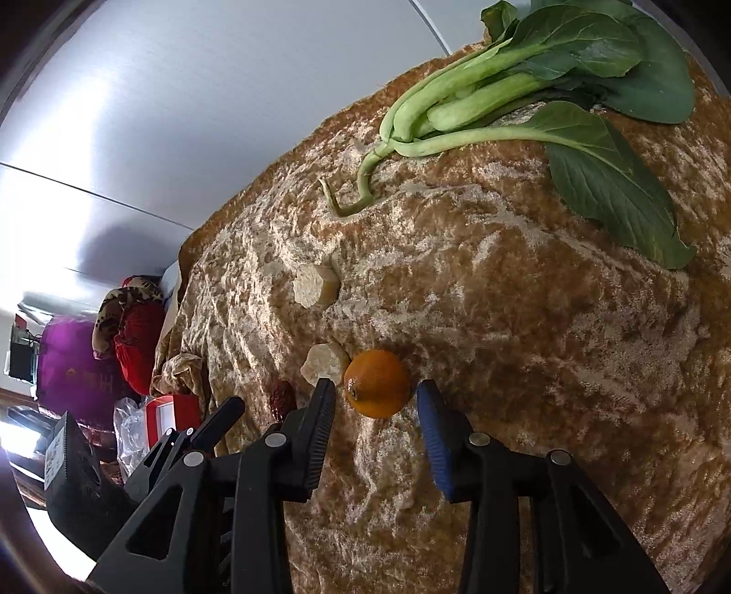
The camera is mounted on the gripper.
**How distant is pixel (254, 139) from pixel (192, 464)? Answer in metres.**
Straight line: 0.264 m.

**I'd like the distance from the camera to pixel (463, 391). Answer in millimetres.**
Close to 116 mm.

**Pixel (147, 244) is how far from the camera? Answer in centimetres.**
About 35.2 cm from the camera.

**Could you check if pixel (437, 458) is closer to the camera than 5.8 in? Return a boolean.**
True

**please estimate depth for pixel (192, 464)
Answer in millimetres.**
Depth: 62 mm.

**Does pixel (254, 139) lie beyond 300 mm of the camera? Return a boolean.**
False

